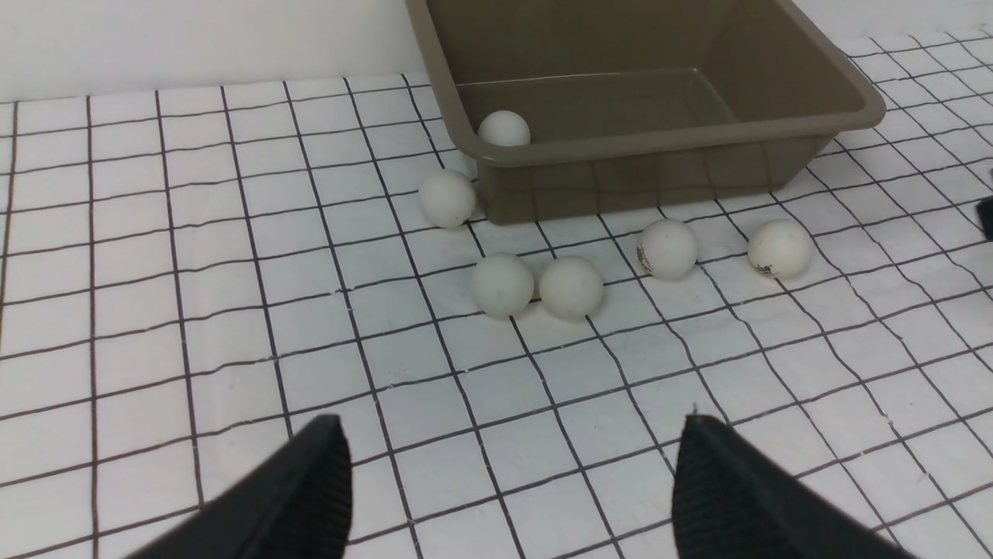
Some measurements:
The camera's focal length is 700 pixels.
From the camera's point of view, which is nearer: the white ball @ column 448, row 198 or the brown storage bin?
That would be the white ball.
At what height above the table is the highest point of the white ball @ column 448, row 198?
Its top is 37 millimetres up.
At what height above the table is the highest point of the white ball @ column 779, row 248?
Its top is 27 millimetres up.
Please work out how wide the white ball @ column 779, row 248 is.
Best guess: 44 millimetres.
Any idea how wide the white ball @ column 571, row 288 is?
Maybe 40 millimetres.
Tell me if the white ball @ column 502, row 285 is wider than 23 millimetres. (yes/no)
Yes.
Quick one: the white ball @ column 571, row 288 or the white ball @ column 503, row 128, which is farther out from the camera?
The white ball @ column 503, row 128, I'd say.
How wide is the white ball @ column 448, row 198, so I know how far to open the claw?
The white ball @ column 448, row 198: about 39 millimetres.
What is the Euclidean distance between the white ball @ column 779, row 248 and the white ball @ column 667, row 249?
Estimated: 86 millimetres.
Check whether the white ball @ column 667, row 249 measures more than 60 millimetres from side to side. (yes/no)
No.
